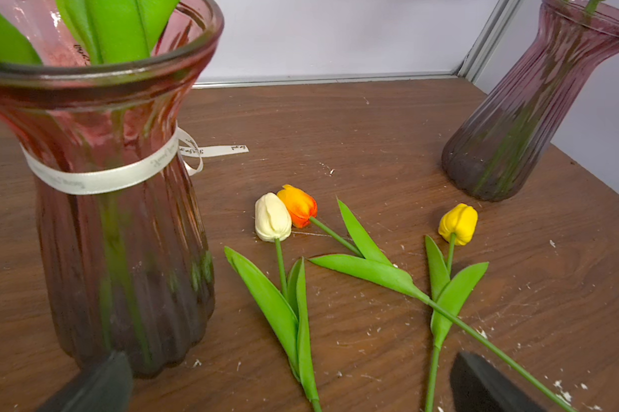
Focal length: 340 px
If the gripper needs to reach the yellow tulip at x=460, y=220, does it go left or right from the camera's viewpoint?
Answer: Right.
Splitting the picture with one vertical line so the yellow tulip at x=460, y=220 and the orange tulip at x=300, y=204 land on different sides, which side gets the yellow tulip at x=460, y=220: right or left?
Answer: Right.
